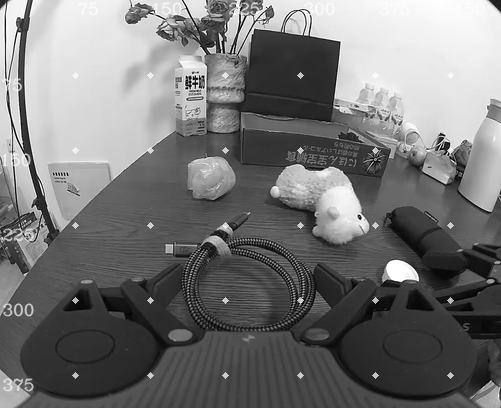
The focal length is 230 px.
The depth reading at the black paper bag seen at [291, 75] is 57.8 centimeters.
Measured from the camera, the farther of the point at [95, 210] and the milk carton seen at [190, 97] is the milk carton seen at [190, 97].
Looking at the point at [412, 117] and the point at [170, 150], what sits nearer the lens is the point at [170, 150].
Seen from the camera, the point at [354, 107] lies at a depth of 59.5 centimeters.
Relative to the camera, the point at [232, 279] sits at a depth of 20.6 centimeters.
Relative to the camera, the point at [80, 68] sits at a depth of 62.8 centimeters.
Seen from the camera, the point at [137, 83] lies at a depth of 68.7 centimeters.
